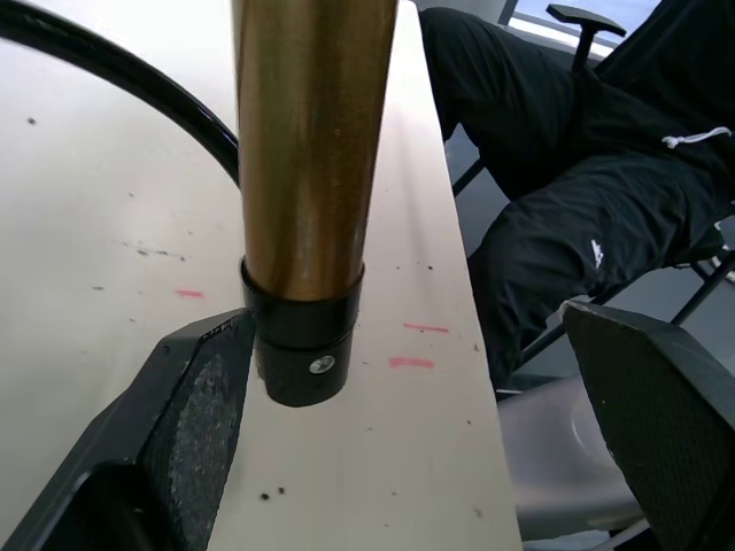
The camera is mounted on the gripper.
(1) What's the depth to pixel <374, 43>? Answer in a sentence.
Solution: That's 0.073 meters.
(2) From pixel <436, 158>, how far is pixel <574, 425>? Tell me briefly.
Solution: approx 0.196 meters
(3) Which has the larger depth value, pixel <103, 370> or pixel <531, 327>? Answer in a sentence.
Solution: Pixel <531, 327> is further.
